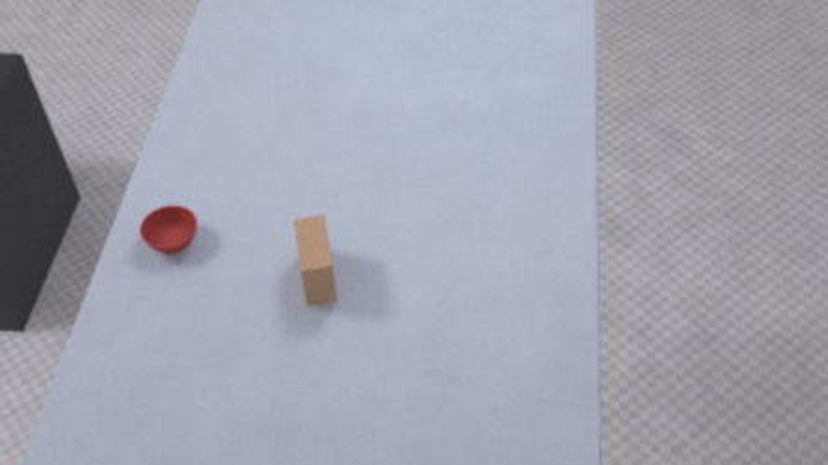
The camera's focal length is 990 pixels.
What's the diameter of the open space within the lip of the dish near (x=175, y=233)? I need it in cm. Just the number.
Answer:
5.8
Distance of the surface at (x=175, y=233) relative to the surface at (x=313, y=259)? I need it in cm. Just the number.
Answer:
18.7
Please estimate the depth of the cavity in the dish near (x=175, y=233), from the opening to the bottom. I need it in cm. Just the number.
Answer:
1.9
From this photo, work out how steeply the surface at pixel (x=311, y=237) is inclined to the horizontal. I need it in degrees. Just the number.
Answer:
0
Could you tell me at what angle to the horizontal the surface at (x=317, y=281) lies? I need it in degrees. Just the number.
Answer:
90
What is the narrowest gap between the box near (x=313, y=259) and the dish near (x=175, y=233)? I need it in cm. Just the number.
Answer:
11.0
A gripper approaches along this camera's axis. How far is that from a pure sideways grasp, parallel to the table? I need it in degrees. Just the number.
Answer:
48
